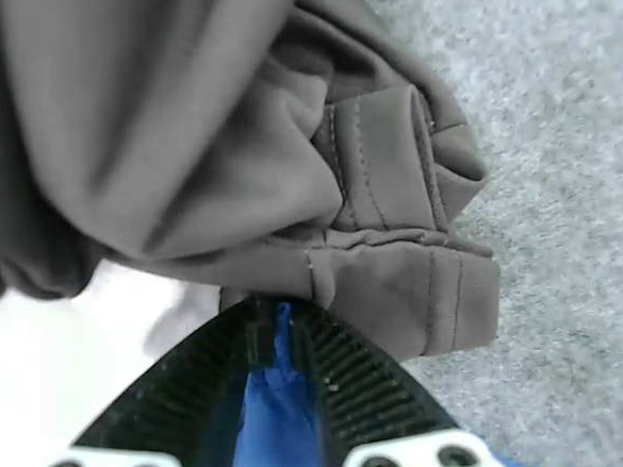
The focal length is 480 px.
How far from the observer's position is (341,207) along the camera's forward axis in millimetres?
110

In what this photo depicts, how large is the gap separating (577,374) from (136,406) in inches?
5.17

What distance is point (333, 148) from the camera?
107 millimetres

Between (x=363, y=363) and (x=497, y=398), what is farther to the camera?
(x=497, y=398)

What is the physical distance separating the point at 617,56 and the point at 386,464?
0.368ft

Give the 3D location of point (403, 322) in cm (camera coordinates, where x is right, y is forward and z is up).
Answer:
(2.2, 11.8, -2.2)

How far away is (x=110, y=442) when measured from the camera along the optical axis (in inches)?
3.06

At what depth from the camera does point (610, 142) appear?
128 mm

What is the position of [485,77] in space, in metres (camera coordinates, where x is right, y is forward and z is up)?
(0.043, 0.121, 0.039)

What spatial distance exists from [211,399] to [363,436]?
0.03 meters

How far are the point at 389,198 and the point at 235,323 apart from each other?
0.04 meters

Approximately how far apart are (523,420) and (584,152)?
85 mm

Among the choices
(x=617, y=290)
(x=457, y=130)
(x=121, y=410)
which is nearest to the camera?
(x=121, y=410)

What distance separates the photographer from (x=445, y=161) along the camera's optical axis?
0.369 ft

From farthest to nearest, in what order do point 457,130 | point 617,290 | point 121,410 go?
point 617,290
point 457,130
point 121,410

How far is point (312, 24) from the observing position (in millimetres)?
105

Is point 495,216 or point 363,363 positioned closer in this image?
point 363,363

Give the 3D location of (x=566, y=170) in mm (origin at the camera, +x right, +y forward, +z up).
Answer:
(67, 130, 17)

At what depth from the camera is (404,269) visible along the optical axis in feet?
0.37

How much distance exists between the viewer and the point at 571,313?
0.14 meters

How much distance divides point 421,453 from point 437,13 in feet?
0.32

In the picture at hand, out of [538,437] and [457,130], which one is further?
[538,437]

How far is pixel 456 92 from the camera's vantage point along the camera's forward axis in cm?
12.2
